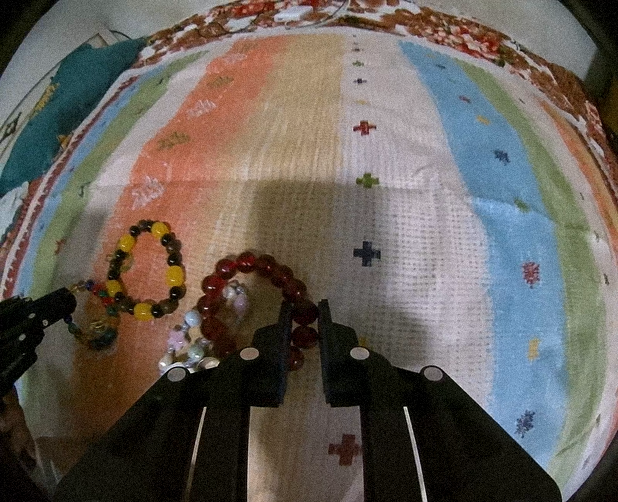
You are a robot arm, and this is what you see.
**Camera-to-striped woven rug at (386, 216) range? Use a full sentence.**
As far as I can tell, the striped woven rug at (386, 216) is 0.149 m from the camera.

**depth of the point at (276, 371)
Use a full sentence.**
The point at (276, 371) lies at roughly 0.073 m from the camera.

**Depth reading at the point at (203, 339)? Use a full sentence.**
The z-distance from the camera to the point at (203, 339) is 0.125 m.

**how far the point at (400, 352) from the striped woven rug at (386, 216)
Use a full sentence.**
The distance of the point at (400, 352) from the striped woven rug at (386, 216) is about 0.086 m.

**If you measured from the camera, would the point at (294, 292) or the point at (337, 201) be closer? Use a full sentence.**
In this photo, of the point at (294, 292) and the point at (337, 201), the one closer to the camera is the point at (294, 292).

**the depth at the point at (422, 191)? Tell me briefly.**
The point at (422, 191) sits 0.154 m from the camera.

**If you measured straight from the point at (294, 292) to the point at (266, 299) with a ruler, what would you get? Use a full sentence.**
The 3D distance between the point at (294, 292) and the point at (266, 299) comes to 0.019 m.

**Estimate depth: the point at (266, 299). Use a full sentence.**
The camera is separated from the point at (266, 299) by 0.134 m.

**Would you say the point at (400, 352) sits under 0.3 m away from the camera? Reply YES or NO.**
YES.

